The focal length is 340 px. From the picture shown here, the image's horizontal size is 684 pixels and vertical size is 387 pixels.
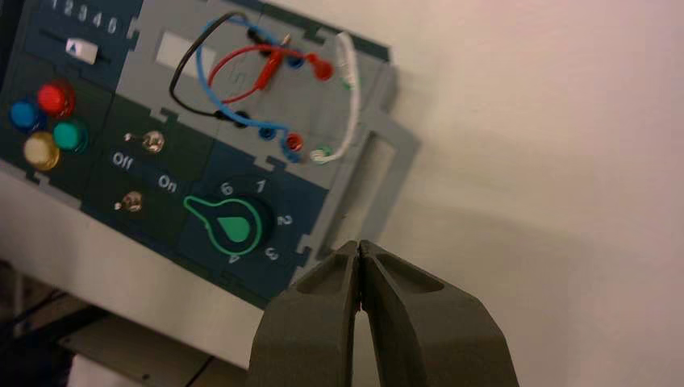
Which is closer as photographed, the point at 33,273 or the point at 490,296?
the point at 490,296

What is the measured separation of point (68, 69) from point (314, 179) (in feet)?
0.783

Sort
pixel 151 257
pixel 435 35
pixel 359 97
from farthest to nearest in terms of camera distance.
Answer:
pixel 151 257
pixel 435 35
pixel 359 97

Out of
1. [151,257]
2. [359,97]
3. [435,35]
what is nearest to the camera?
[359,97]

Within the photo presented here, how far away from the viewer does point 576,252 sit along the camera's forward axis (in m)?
0.296

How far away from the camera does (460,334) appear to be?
7.0 centimetres

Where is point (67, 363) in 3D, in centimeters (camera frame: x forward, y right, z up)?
(56.0, -45.0, -28.2)

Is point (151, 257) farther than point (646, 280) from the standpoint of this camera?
Yes

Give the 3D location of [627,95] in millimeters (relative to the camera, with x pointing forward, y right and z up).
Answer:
(280, 236, 80)

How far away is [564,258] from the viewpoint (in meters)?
0.298

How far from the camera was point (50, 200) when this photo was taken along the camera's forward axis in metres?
0.411

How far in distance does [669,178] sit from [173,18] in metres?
0.423

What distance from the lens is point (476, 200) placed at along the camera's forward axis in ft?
1.015

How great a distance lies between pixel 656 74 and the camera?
0.900 ft

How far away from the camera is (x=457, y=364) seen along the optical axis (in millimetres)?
69

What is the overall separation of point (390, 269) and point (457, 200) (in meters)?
0.225

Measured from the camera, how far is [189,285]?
1.242ft

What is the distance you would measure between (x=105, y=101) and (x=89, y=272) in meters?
0.241

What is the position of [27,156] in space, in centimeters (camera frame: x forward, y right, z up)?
(29.8, -27.4, 3.2)

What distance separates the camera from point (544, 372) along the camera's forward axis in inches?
12.14

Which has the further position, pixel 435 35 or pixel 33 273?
pixel 33 273

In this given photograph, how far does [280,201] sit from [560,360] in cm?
28.6

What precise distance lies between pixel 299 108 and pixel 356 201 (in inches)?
3.51
